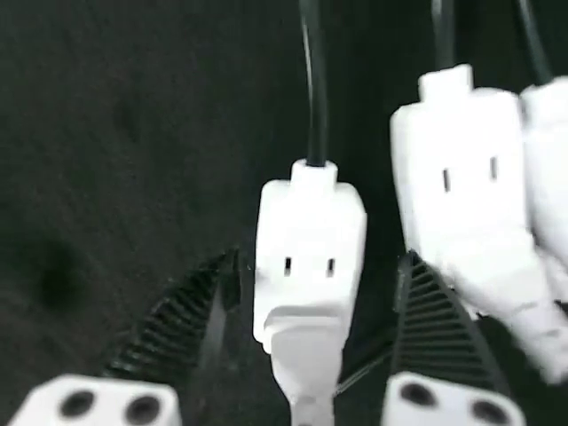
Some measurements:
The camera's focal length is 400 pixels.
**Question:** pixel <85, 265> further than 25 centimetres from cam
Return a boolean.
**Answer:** False

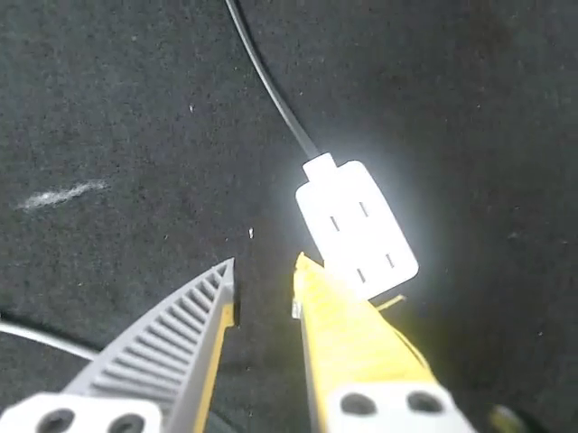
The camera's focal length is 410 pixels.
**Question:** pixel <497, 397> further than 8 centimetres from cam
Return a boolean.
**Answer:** True

